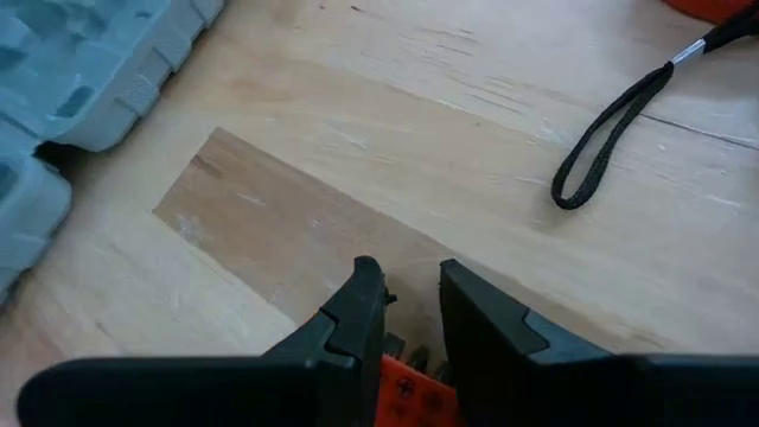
fingertips to the black loop strap at <617, 131> = 7.1 cm
fingertip move to the case at <71, 82> = 13.9 cm to the left, then 5.1 cm up, then 7.2 cm forward
